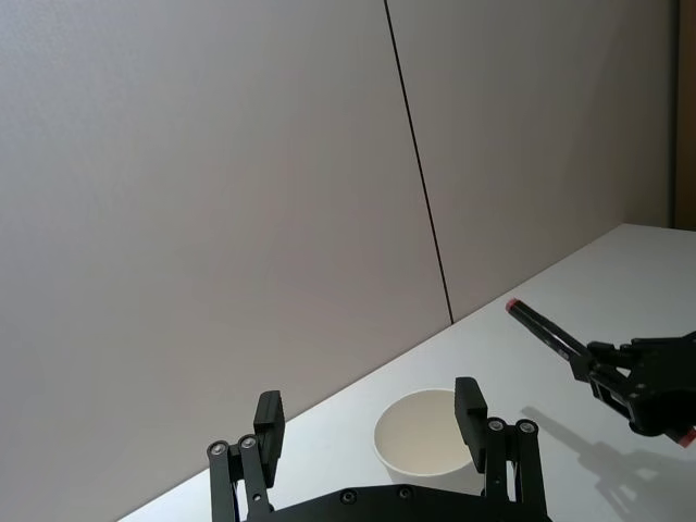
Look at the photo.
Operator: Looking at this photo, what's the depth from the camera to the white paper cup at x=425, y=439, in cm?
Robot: 33.7 centimeters
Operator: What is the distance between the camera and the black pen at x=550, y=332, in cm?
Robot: 34.3 centimeters
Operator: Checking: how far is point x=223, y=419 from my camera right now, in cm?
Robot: 48.9 centimeters
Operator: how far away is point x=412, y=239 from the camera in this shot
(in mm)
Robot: 567 millimeters
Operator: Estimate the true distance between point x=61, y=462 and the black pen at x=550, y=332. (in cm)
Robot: 47.1 centimeters
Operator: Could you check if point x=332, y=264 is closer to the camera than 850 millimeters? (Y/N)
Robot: Y
